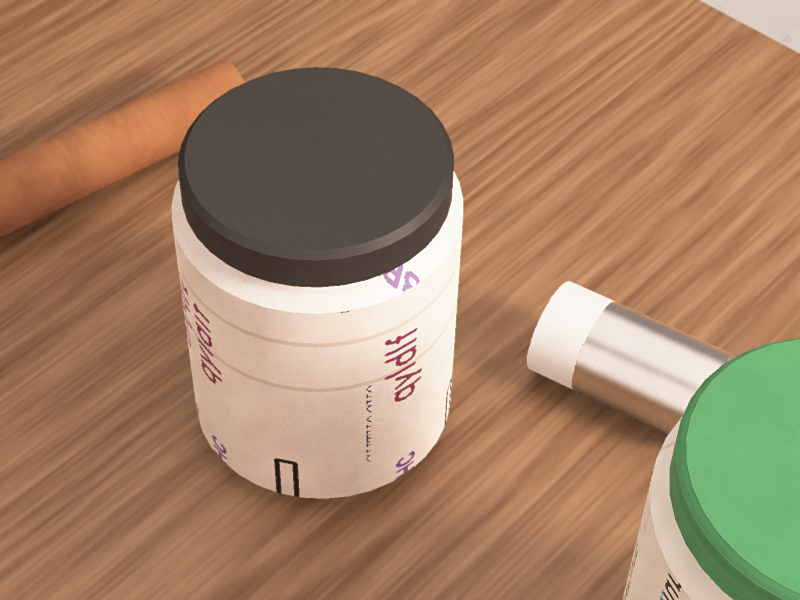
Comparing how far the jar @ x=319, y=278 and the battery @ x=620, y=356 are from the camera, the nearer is the jar.
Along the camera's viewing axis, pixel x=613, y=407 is 531 mm out.
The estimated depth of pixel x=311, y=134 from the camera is 459 mm.
